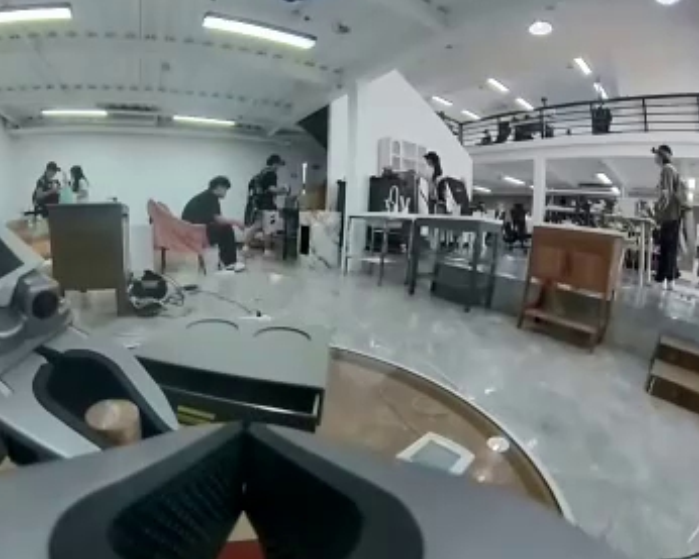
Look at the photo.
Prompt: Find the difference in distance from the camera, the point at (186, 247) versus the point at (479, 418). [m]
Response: 2.8 m

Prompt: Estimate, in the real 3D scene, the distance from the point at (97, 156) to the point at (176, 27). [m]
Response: 3.2 m

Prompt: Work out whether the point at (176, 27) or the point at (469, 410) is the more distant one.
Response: the point at (176, 27)

